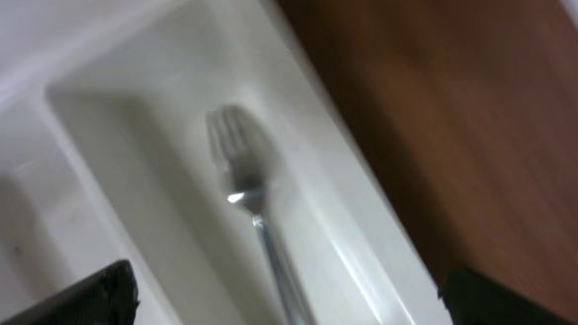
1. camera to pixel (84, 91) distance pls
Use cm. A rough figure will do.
17 centimetres
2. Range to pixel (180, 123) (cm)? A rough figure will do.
20 centimetres
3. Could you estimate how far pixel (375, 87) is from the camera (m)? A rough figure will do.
0.21 metres
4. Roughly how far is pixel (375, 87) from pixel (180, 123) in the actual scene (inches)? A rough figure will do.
5 inches
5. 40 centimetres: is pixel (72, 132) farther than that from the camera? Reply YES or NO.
NO
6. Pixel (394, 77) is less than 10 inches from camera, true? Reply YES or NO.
YES
